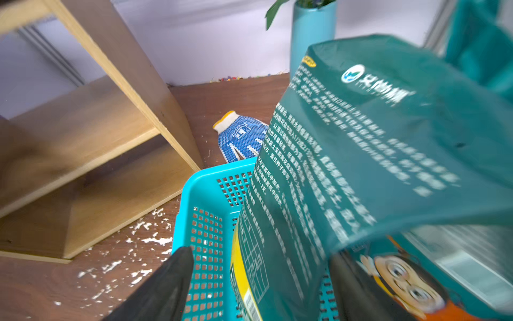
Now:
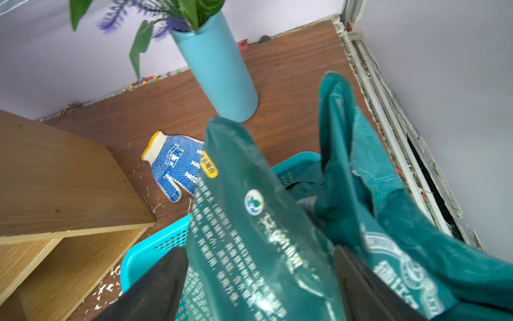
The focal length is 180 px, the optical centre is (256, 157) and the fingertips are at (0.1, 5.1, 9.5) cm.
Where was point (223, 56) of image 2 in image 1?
[325, 38]
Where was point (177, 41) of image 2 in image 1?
[296, 18]
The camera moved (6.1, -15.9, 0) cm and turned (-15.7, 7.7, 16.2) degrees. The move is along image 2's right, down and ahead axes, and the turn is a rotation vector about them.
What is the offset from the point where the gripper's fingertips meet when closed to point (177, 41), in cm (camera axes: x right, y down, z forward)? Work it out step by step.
Match in image 1: (296, 18)
Lens distortion: small
Without the rotation = (296, 18) rotated by (15.7, -7.7, -16.2) degrees = (219, -88)
Parallax in y = -88 − 41 = -129 px
Pixels from centre = -88 − 157 = -245 px
Depth = (focal length × move down − pixels from centre × move ahead) / parallax = (180 × (-15.9) − (-245) × 0) / (-129) = (-2862 − 0) / (-129) = -2862 / (-129) = 22.2 cm
Right of the camera ≈ -9.8 cm
Down from the camera ≈ -13.4 cm
Offset = (right, down, depth) − fingertips = (-9.8, -13.4, 22.2) − (0.1, 5.1, 9.5) = (-9.9, -18.5, 12.7) cm
Between the fingers? no
